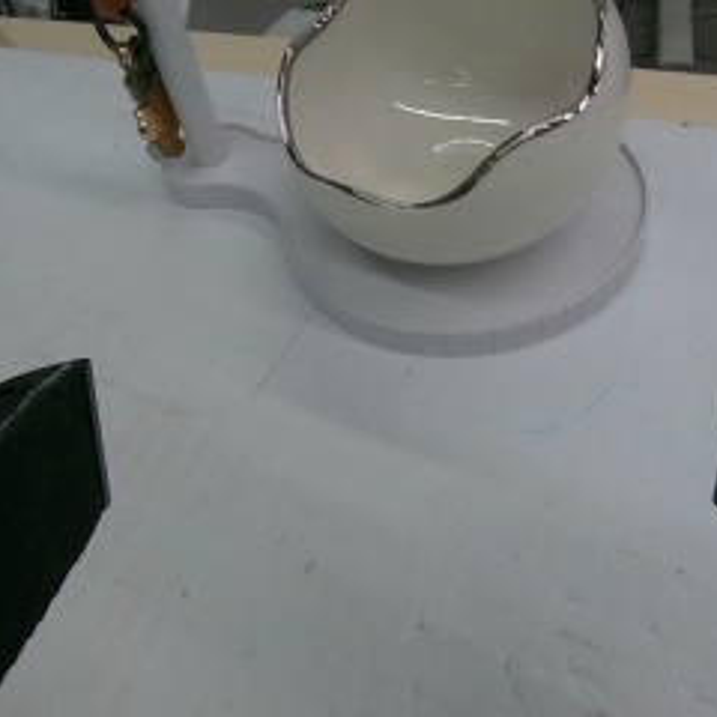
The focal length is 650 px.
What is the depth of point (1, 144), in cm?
44.1
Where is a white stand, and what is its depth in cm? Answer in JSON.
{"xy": [488, 306], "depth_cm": 26.4}
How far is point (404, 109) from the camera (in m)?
0.298
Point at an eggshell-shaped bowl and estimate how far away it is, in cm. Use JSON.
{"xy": [452, 97], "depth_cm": 29.6}
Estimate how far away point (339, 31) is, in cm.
27.6
